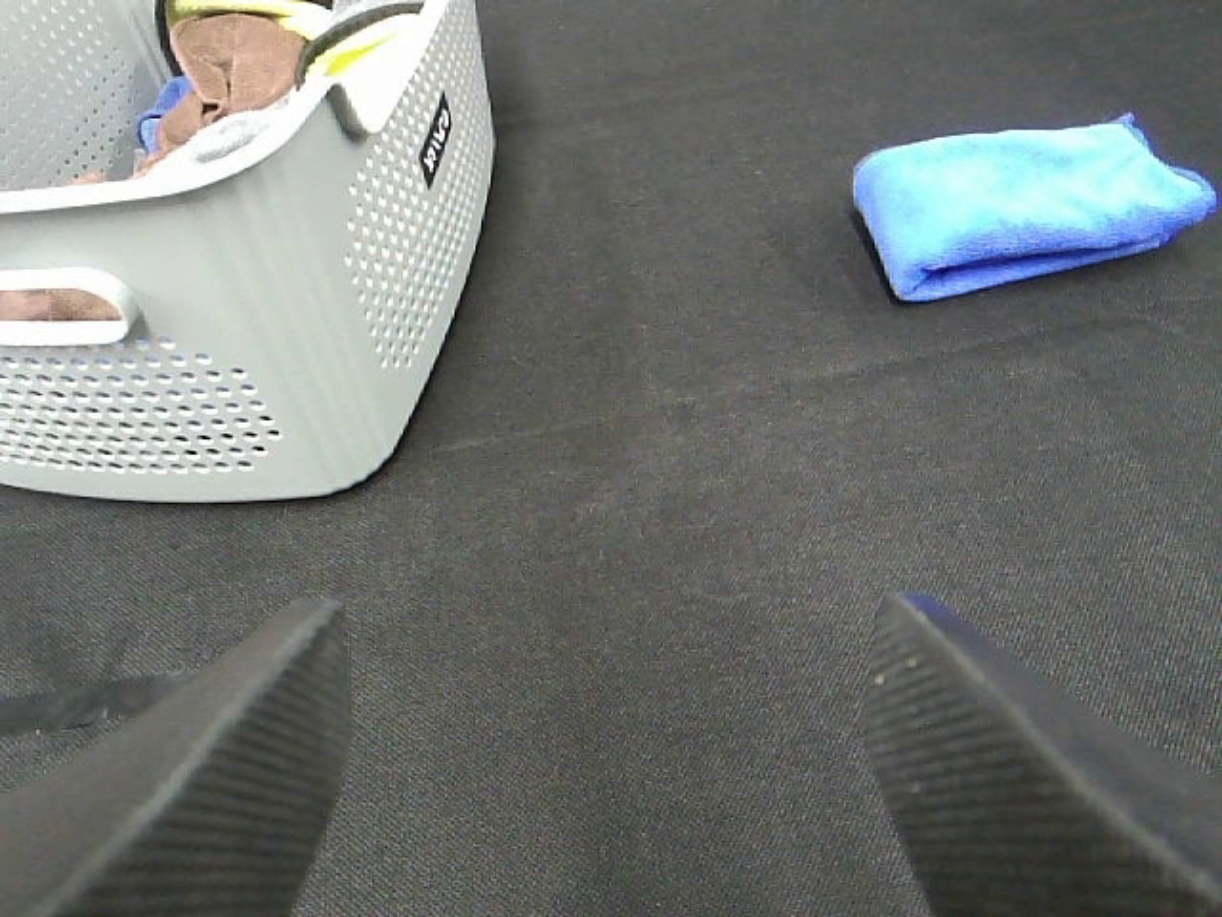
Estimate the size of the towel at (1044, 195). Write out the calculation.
Actual size ≈ 16.2 cm
Edges: (871, 232), (1176, 168)
Size in the image = √((1176 − 871)² + (232 − 168)²) = 312 px
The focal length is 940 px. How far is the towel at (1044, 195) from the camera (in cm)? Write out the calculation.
Depth = focal length × actual size ÷ size in the image = 940 × 16.2 ÷ 312 = 48.8 cm
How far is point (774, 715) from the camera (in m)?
0.37
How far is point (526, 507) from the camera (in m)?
0.44
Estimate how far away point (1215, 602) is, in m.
0.39
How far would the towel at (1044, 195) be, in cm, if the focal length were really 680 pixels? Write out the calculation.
Depth = focal length × actual size ÷ size in the image = 680 × 16.2 ÷ 312 = 35.3 cm
